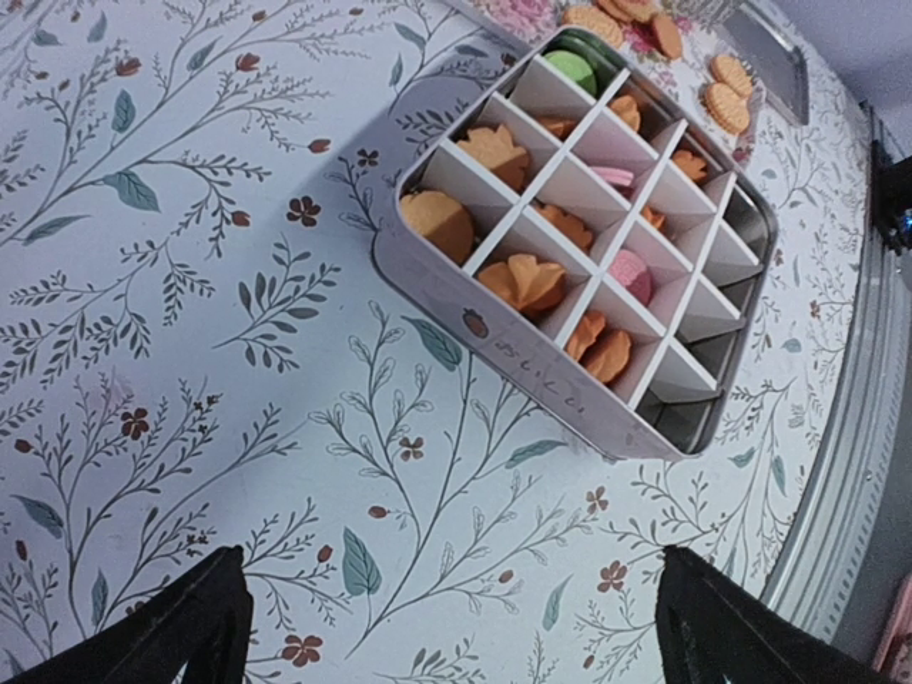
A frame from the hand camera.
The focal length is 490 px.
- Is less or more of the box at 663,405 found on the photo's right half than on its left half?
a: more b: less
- a
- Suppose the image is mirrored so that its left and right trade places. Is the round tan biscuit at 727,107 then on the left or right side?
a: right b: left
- b
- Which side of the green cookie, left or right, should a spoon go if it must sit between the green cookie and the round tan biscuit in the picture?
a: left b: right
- b
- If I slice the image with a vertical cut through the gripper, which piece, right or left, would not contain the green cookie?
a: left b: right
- a
